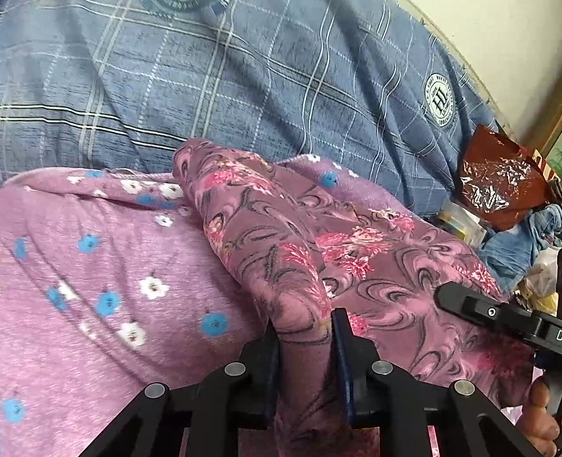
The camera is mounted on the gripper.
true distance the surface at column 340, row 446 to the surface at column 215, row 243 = 114 mm
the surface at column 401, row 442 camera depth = 42 mm
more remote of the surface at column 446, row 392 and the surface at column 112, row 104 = the surface at column 112, row 104
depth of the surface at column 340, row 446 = 75 mm
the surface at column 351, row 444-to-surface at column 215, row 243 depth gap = 69 mm
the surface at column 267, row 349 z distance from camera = 88 mm
